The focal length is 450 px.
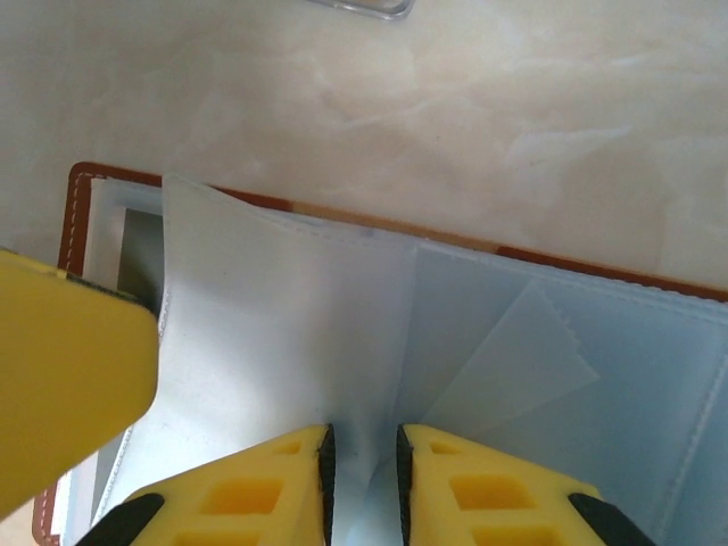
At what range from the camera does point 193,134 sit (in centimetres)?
10.4

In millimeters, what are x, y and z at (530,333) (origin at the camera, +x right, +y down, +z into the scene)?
(30, 10, 81)

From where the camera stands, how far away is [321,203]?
9.8 centimetres

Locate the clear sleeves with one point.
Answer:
[286,320]

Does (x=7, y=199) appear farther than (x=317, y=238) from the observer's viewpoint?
Yes

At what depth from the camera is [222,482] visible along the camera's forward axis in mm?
69

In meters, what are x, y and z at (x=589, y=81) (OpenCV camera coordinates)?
(0.042, -0.037, 0.083)

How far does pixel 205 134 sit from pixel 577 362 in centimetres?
9.2

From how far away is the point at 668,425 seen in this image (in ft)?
0.25

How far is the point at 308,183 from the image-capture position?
3.87 inches

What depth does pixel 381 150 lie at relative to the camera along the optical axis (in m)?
0.09

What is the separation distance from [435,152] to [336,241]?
27 mm

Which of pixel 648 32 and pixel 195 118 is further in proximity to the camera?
pixel 195 118

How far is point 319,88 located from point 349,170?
0.74 inches

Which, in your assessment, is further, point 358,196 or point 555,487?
point 358,196

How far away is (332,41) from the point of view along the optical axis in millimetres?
94

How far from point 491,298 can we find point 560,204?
0.02 metres

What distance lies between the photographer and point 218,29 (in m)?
0.10
